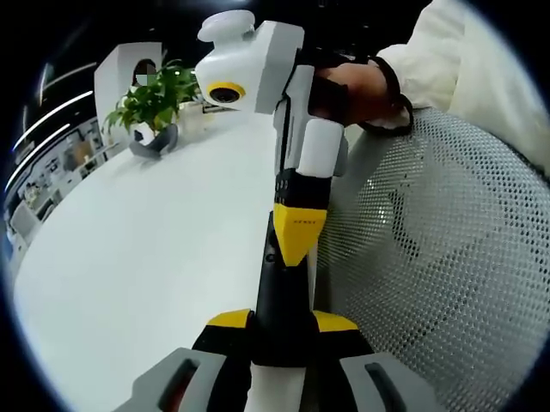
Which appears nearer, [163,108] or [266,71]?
[266,71]

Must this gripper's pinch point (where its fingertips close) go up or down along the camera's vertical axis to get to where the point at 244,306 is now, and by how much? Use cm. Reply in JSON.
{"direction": "down", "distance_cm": 2.1}

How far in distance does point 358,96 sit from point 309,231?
10.1cm

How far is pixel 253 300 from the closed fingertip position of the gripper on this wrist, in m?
0.032

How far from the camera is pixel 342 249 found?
0.577 feet

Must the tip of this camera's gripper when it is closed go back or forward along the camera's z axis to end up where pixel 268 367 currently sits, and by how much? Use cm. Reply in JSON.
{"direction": "back", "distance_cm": 3.8}

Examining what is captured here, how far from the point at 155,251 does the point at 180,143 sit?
0.497 metres

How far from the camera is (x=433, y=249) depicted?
0.093m

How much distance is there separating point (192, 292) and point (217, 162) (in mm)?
292

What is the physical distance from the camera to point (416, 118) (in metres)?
0.123

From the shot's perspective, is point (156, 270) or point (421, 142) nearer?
point (421, 142)

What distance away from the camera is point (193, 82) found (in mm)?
440

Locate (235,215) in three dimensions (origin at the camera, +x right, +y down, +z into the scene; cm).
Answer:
(-6.2, -0.6, 22.3)

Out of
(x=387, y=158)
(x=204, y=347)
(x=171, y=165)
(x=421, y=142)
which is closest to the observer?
(x=204, y=347)

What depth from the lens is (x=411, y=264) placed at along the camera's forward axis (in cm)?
10.6

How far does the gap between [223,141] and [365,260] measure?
0.507 meters

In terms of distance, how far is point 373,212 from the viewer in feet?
0.513

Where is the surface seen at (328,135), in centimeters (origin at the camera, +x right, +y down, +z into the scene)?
(2.3, -4.3, 8.3)

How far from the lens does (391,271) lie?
0.394ft

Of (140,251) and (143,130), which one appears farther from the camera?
(143,130)

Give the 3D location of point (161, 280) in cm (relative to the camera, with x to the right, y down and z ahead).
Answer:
(-12.5, 6.2, 14.7)

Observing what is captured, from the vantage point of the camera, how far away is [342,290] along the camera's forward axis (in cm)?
15.5

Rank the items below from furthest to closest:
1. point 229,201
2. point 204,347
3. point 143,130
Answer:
1. point 143,130
2. point 229,201
3. point 204,347

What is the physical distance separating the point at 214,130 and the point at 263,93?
0.648 metres

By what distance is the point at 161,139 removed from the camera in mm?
463

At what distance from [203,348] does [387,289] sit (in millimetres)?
129

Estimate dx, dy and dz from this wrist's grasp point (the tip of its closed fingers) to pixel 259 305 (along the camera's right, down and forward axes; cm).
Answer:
(-1.2, 0.2, -2.2)
